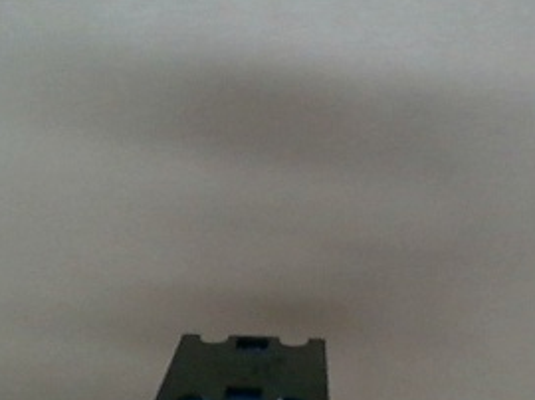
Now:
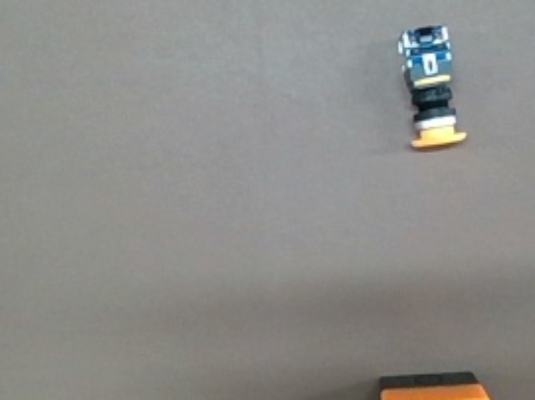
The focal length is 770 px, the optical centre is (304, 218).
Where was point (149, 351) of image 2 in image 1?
out of view
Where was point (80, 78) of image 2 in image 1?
out of view
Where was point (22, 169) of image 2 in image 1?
out of view
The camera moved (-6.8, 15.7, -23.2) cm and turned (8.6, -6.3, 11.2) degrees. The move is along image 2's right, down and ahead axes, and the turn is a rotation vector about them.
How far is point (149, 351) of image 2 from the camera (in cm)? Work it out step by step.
In image 1: out of view, so can't triangulate
Estimated depth ≈ 57.9 cm
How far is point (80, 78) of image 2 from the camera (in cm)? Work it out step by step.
In image 1: out of view, so can't triangulate
Estimated depth ≈ 56.0 cm
